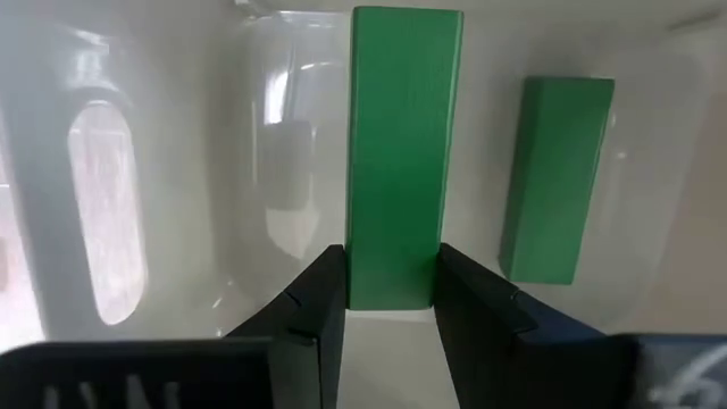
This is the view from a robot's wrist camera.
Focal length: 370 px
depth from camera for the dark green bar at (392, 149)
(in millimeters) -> 87mm.
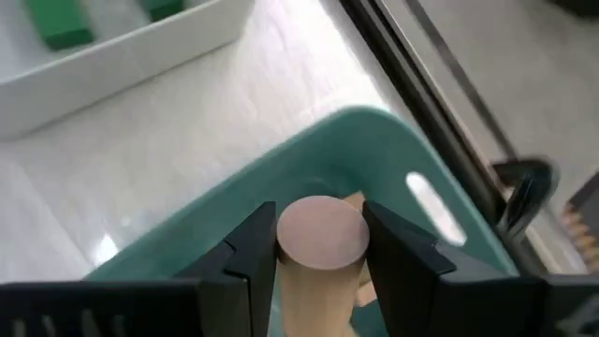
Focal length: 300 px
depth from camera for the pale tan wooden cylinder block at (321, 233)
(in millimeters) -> 93mm.
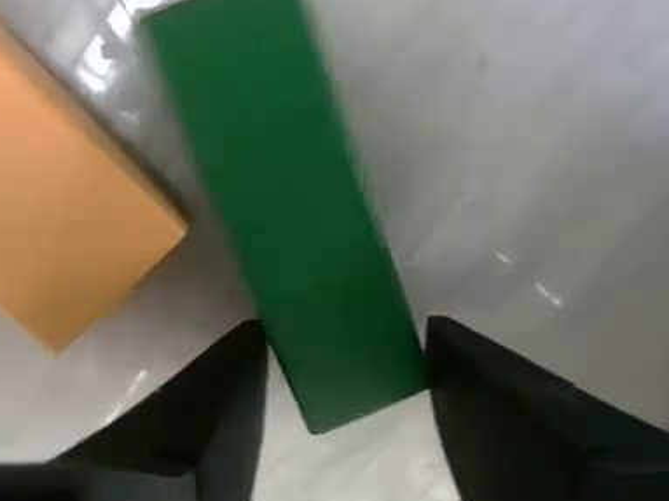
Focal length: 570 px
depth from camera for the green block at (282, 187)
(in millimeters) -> 89mm.
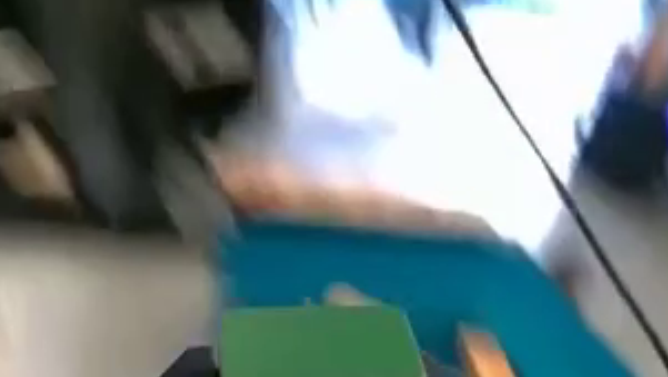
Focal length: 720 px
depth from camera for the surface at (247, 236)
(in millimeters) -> 514mm.
